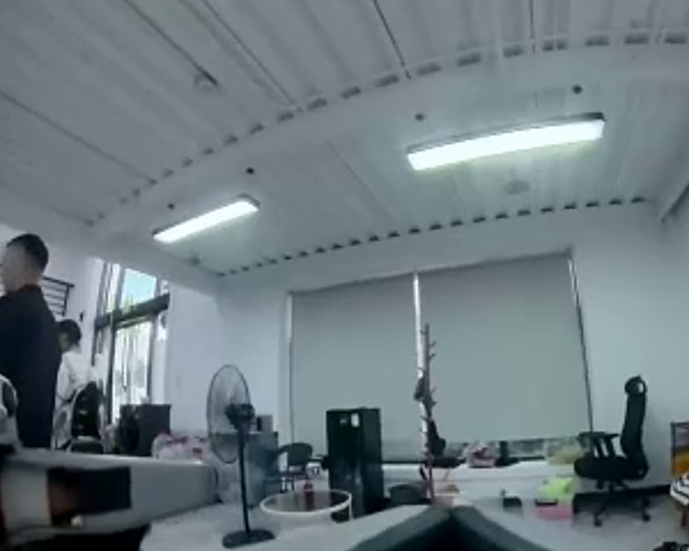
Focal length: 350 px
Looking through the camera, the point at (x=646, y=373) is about 2.4 m away.
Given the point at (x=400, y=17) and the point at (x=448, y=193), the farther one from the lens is the point at (x=448, y=193).
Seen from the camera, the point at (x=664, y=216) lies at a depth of 2.7 m.
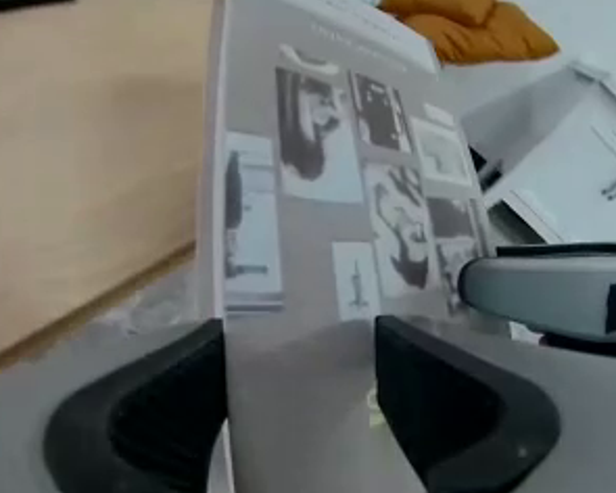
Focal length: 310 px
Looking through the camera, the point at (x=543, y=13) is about 0.9 m away.
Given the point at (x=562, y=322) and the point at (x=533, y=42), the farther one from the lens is the point at (x=533, y=42).
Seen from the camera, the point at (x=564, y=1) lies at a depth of 0.9 m.
